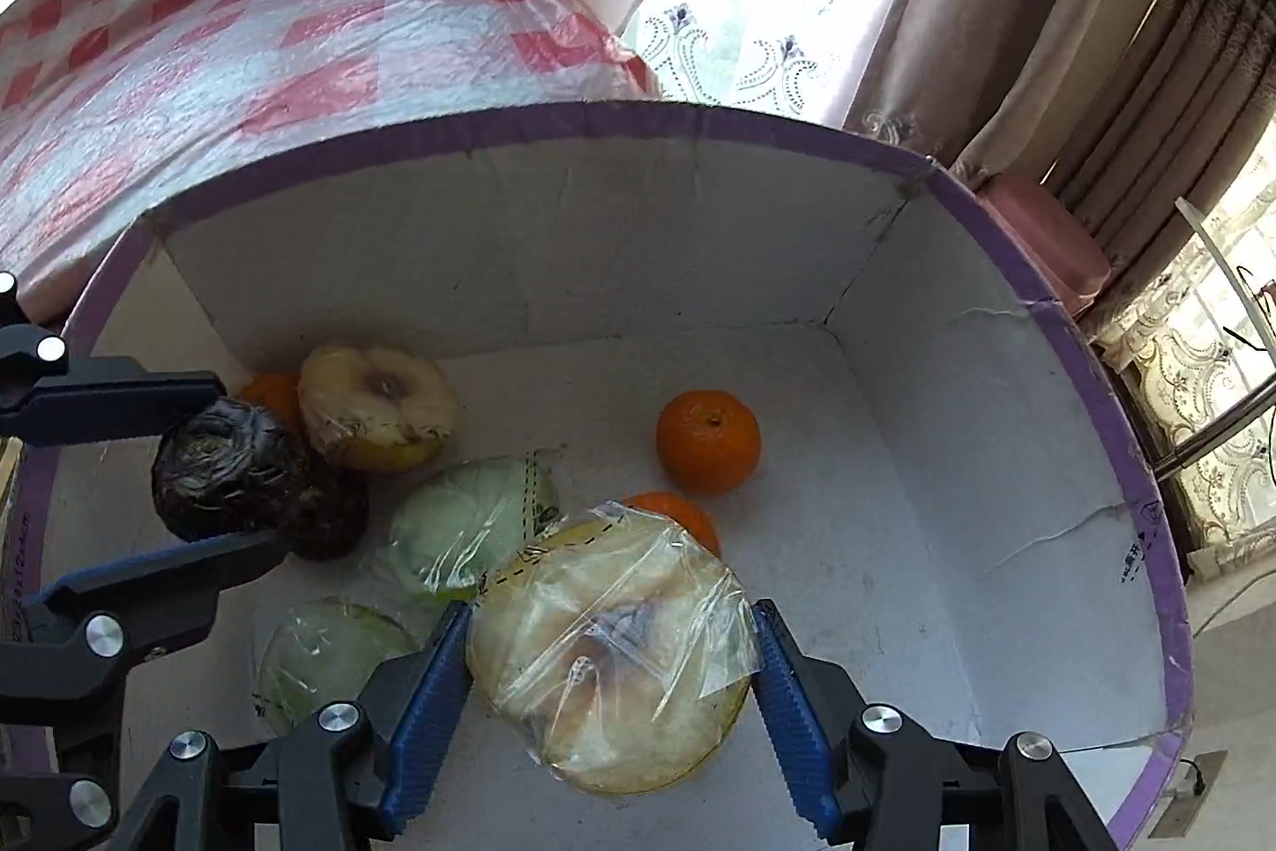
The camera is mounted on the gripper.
i wonder if the orange at pixel x=708, y=442 is wider than 70 millimeters
Return a boolean. False
Where along the depth axis is the orange at pixel x=708, y=442, counting from the camera? Give it in mm. 190 millimeters.
